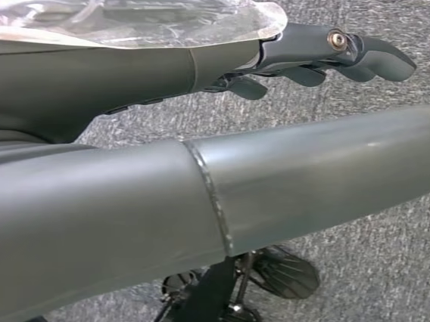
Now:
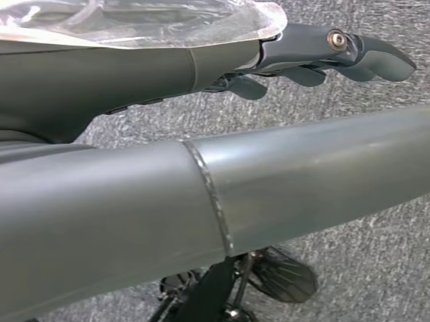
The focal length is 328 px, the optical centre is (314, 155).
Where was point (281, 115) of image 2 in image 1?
[273, 112]
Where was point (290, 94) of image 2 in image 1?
[281, 91]
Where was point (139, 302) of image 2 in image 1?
[142, 306]
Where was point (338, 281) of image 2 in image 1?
[339, 275]
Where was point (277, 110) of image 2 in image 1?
[269, 108]
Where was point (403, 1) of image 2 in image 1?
out of view
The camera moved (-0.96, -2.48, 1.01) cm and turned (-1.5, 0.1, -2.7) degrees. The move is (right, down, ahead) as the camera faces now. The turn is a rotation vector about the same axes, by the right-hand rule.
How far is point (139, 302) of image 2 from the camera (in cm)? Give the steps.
In image 1: (142, 306)
Lens distortion: small
Corrected for the turn = (142, 306) rotated by (1.5, -0.1, 2.7) degrees = (137, 288)
Shift in y = 288 − 302 = -14 px
Pixels from centre = 288 − 155 = 133 px
Depth = (focal length × move down − pixels from centre × move ahead) ÷ shift = (328 × (-2.48) − 133 × 1.01) ÷ (-14) = (-813.44 − 134.33) ÷ (-14) = -947.77 ÷ (-14) = 67.7 cm
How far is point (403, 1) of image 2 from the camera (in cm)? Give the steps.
In image 1: out of view, so can't triangulate
Depth ≈ 65.2 cm
